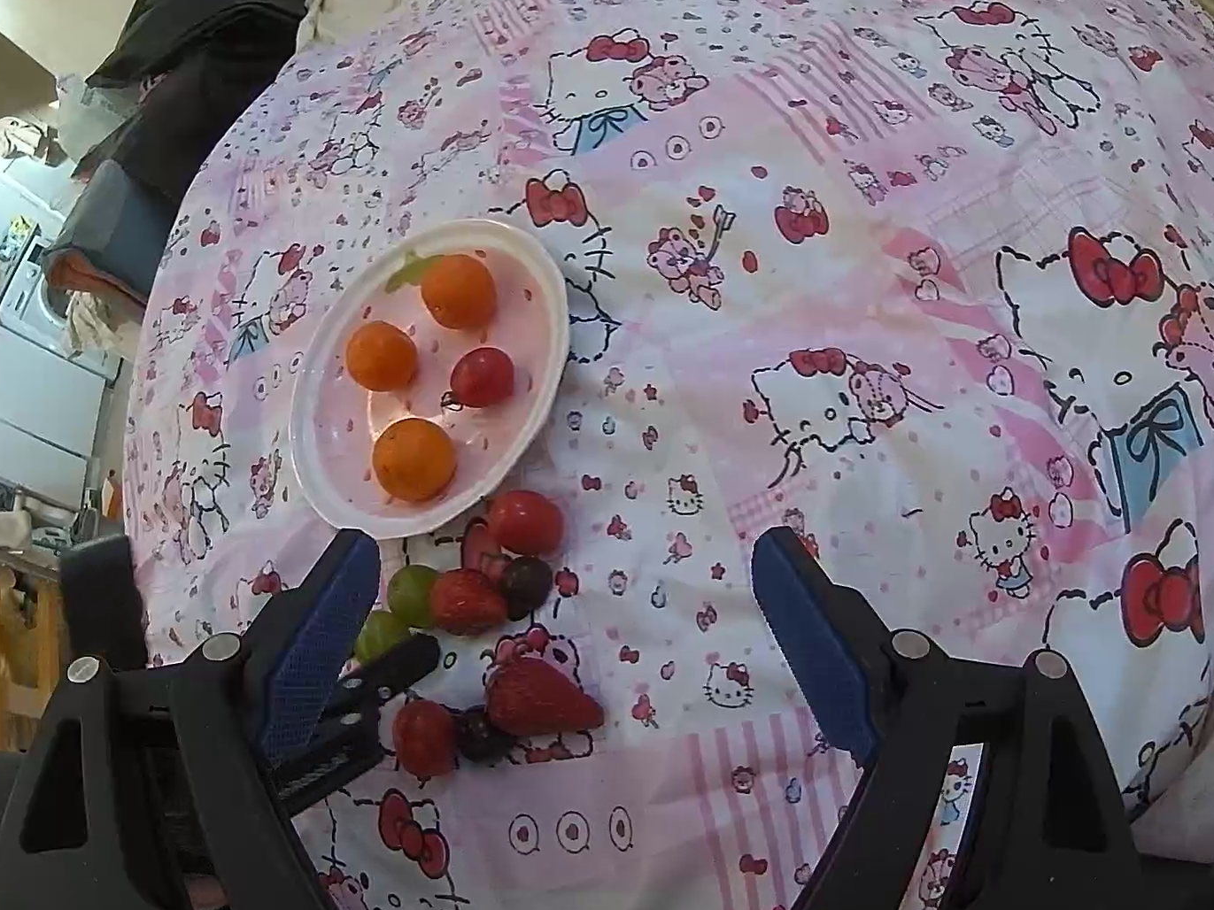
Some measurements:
Question: In this picture, how far from the camera is the cherry tomato @ x=525, y=520? Roughly is fine. Don't use digits.
Answer: Nine inches.

Question: Please report the distance between the lens and the dark red strawberry @ x=530, y=697. Roughly is fine. Don't use digits.
Answer: Seven inches.

